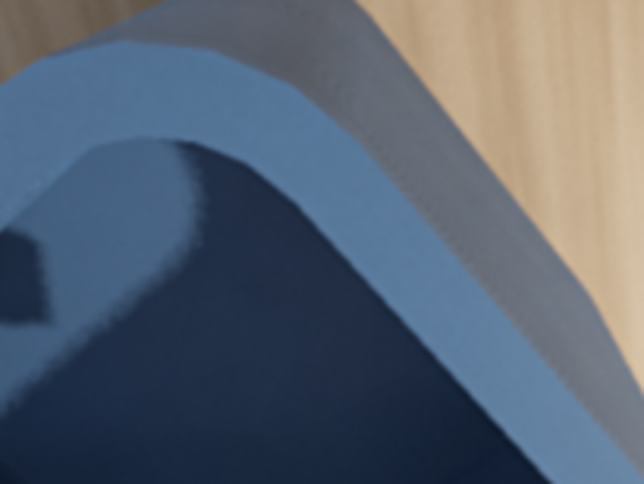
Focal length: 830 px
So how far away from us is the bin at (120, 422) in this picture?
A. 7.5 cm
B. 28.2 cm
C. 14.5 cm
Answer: C
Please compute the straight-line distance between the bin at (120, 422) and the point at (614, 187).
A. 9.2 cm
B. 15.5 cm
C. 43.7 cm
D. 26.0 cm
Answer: A
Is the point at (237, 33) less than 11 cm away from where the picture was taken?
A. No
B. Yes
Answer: B
